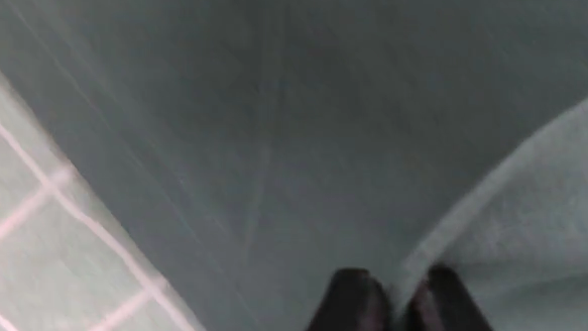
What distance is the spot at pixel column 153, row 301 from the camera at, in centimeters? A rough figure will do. 26 cm.
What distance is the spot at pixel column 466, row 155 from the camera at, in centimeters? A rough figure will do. 21 cm.
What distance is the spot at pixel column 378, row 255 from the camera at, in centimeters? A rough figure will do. 23 cm.
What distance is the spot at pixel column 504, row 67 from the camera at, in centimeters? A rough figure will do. 20 cm.
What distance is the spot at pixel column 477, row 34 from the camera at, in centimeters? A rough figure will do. 20 cm.
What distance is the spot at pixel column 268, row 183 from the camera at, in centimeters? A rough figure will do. 23 cm.
